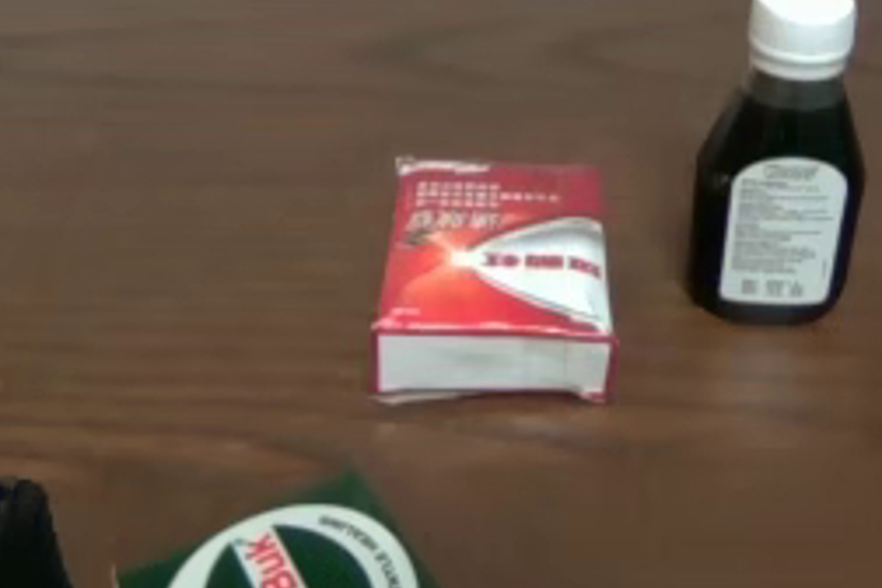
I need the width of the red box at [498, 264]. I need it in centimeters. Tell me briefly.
6.6 centimeters or so.
